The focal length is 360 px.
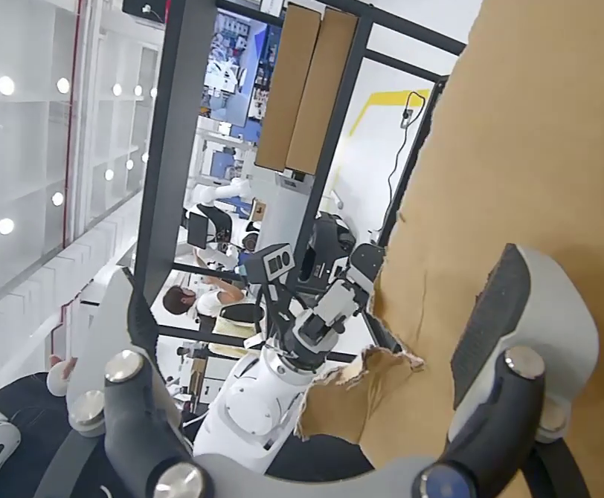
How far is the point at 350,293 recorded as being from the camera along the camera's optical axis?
409 mm

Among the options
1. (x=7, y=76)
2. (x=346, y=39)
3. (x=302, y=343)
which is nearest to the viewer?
(x=302, y=343)

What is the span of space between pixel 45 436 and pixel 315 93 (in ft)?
3.016

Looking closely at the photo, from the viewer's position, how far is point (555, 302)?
76 mm

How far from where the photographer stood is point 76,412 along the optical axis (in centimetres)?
8.0

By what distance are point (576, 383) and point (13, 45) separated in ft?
17.489

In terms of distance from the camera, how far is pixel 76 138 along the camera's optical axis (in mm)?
4696

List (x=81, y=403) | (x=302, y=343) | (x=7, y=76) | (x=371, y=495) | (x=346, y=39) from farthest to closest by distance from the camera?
(x=7, y=76) > (x=346, y=39) > (x=302, y=343) > (x=81, y=403) > (x=371, y=495)

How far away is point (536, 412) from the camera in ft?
0.214

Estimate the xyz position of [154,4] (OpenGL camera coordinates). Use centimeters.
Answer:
(-124.2, 198.8, -287.4)

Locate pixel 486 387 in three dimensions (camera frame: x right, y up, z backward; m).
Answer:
(0.037, -0.030, -0.072)

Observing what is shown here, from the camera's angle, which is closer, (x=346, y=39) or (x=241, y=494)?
(x=241, y=494)

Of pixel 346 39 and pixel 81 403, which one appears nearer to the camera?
pixel 81 403

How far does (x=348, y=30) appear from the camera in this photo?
0.659 meters

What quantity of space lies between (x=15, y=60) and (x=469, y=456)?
535.4 cm

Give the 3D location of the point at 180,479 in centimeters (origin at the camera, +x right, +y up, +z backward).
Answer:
(-1.9, -3.7, -5.8)

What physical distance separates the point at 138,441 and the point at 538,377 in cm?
7.7

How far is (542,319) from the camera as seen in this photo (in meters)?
0.074

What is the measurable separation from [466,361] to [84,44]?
5571 millimetres

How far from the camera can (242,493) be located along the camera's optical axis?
0.198ft

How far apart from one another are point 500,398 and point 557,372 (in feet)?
0.059

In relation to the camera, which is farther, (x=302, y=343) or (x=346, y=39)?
(x=346, y=39)

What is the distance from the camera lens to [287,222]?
817 mm
